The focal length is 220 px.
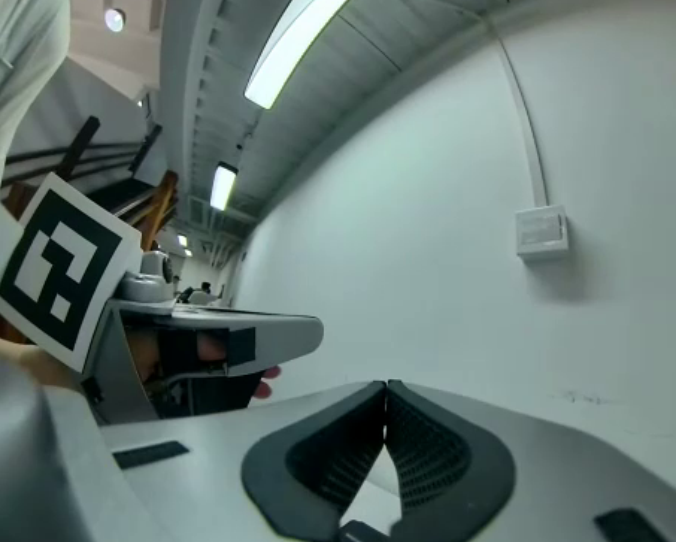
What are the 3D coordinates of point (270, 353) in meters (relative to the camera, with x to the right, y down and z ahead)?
(-0.037, 0.043, 0.119)

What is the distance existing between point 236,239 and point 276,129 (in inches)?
102.34

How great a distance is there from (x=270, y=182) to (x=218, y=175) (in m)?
0.646

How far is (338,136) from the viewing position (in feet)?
4.832

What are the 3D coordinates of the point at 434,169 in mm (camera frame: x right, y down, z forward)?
(269, -298, 577)

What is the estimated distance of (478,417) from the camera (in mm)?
60

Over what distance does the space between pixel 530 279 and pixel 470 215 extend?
204 mm

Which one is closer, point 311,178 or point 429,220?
point 429,220

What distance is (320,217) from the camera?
1205 mm

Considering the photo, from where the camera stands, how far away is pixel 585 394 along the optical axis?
173 mm

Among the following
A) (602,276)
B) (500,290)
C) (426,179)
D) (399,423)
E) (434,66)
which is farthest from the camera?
(434,66)

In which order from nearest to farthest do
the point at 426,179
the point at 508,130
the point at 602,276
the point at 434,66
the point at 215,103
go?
the point at 602,276 → the point at 508,130 → the point at 426,179 → the point at 434,66 → the point at 215,103

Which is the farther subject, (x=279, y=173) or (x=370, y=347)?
(x=279, y=173)

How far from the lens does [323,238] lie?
108.6cm

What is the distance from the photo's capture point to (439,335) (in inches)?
16.90

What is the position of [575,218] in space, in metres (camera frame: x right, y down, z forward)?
(0.392, -0.094, 0.244)

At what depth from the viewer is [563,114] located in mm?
274

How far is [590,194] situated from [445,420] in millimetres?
459

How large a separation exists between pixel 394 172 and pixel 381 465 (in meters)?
0.885

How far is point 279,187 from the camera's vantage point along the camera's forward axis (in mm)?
2601

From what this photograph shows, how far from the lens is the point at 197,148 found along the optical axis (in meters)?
2.136

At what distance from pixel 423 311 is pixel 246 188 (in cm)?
287.5

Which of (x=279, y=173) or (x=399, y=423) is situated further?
(x=279, y=173)
